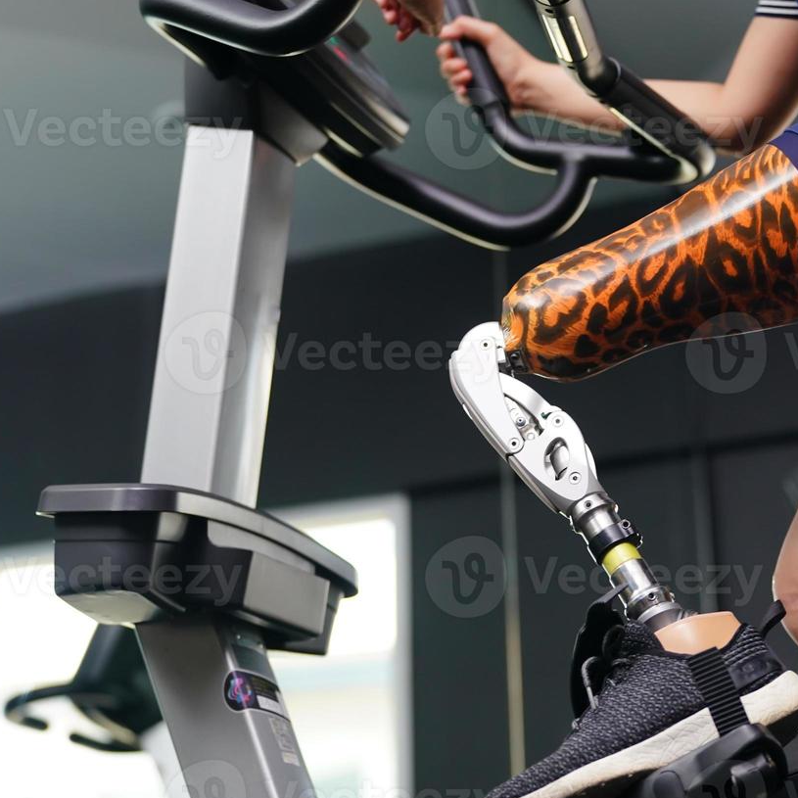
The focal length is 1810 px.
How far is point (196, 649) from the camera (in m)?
1.625
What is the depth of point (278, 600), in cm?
166.8
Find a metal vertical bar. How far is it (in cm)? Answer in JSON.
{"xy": [220, 315], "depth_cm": 168.4}
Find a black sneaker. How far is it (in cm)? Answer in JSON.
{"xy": [636, 733], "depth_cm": 129.9}
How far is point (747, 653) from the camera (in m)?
1.324
